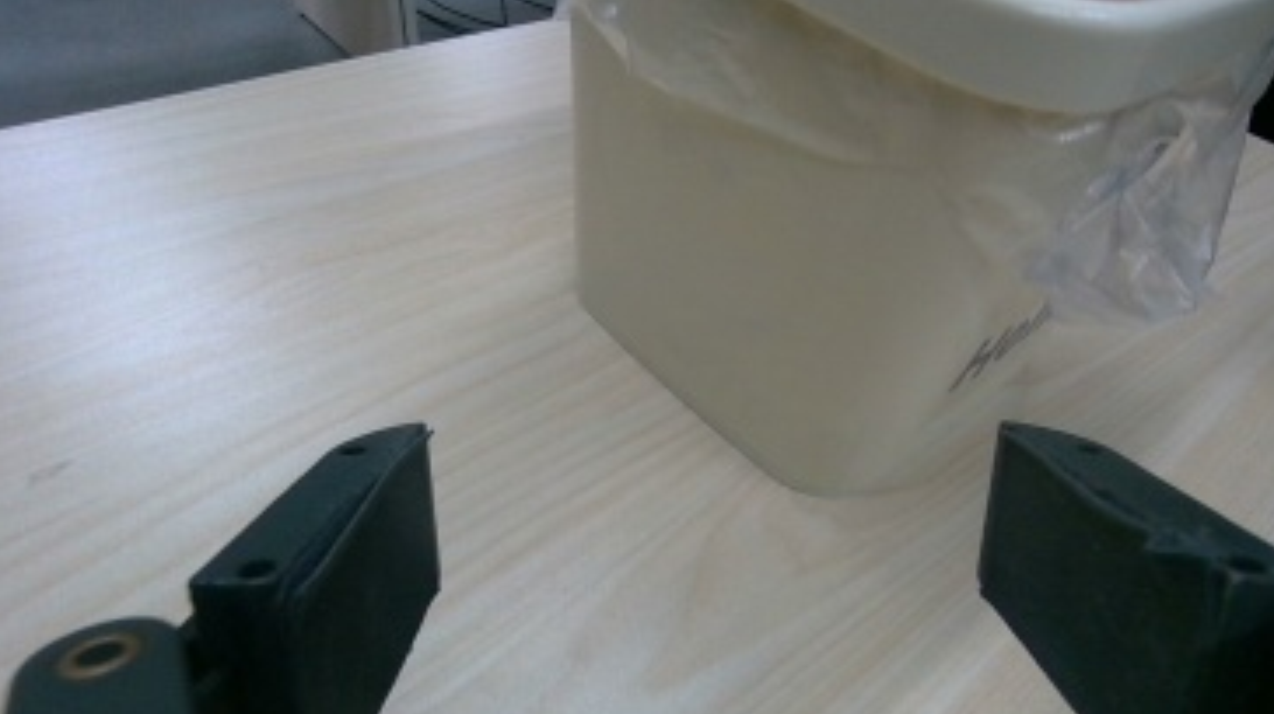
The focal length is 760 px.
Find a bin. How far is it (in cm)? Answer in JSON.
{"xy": [897, 176], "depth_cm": 15.5}
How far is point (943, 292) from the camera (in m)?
0.172
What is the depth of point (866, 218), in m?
0.167
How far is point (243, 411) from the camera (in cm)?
23.5
